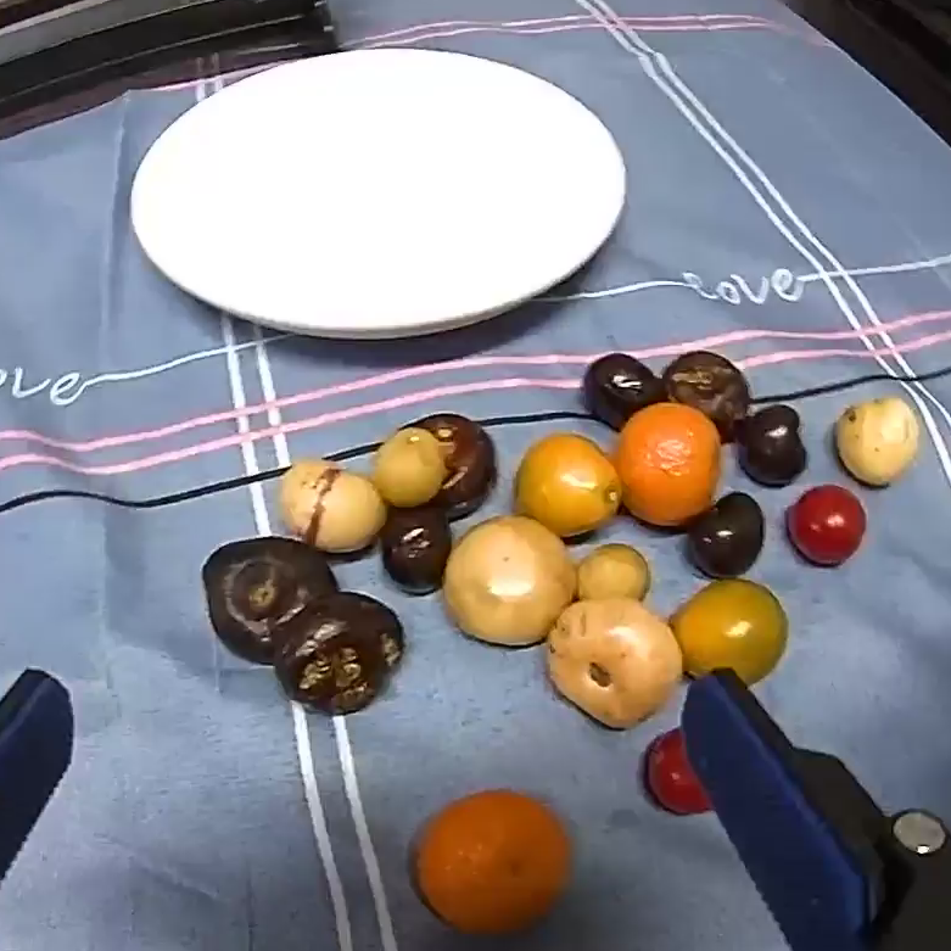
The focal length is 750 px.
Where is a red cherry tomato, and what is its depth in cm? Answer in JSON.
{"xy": [824, 525], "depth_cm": 25.2}
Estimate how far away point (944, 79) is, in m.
0.776
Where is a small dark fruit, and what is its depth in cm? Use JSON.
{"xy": [337, 656], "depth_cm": 23.3}
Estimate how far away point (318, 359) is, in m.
0.335
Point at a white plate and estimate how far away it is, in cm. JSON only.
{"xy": [358, 190], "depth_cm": 39.3}
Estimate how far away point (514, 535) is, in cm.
25.0
